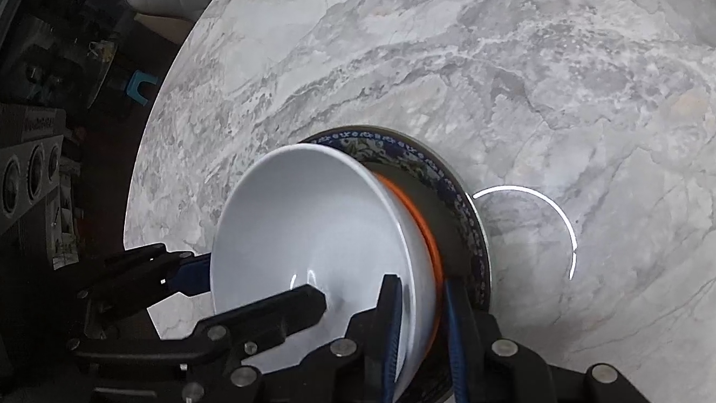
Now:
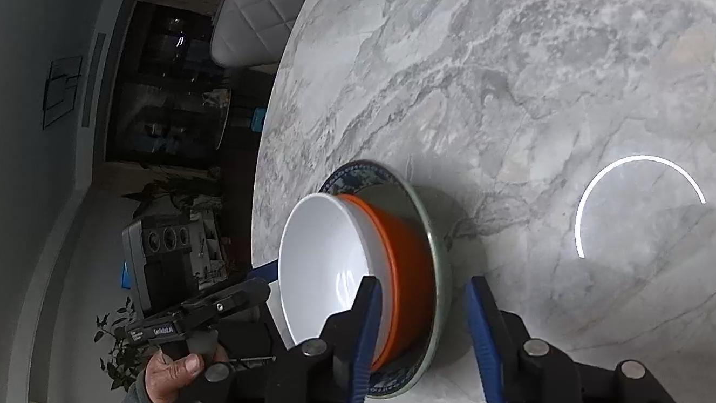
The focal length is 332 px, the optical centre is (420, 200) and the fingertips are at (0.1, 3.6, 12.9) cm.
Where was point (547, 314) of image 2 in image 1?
[556, 316]
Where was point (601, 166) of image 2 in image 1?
[614, 183]
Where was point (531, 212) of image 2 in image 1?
[543, 216]
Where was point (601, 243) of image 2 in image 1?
[610, 250]
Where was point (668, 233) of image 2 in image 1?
[664, 244]
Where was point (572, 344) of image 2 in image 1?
[578, 342]
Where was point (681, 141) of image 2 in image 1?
[677, 174]
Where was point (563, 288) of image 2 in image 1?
[573, 291]
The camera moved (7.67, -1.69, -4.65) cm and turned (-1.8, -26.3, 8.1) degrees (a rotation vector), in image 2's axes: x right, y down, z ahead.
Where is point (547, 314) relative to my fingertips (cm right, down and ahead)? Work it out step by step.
Match in image 1: (556, 316)
Lens distortion: large, but it has little effect on this depth
Corrected for the turn = (556, 316) rotated by (1.8, 26.3, -8.1) degrees = (817, 307)
Disparity in x = 817 - 547 = 270 px
Pixels from centre = 817 - 420 = 397 px
Depth = (focal length · move right - pixels from centre · move ahead) / disparity = (332 · 7.67 - 397 · (-4.65)) / 270 = (2546.44 - (-1846.05)) / 270 = 4392.49 / 270 = 16.3 cm
Right of the camera ≈ 6.9 cm
Down from the camera ≈ 6.2 cm
From the fingertips = (right, down, depth) - fingertips = (6.9, 6.2, 16.3) - (0.1, 3.6, 12.9) = (6.8, 2.6, 3.4) cm
Between the fingers? no
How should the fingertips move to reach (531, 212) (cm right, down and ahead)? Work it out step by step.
Match in image 1: (543, 216)
Lens distortion: small
Corrected for the turn = (543, 216) rotated by (1.8, 26.3, -8.1) degrees = (772, 172)
Disparity in x = 772 - 531 = 241 px
Pixels from centre = 772 - 420 = 352 px
Depth = (focal length · move right - pixels from centre · move ahead) / disparity = (332 · 7.67 - 352 · (-4.65)) / 241 = (2546.44 - (-1636.8)) / 241 = 4183.24 / 241 = 17.4 cm
Right of the camera ≈ 6.1 cm
Down from the camera ≈ 0.6 cm
From the fingertips = (right, down, depth) - fingertips = (6.1, 0.6, 17.4) - (0.1, 3.6, 12.9) = (6.0, -3.0, 4.5) cm
Between the fingers? no
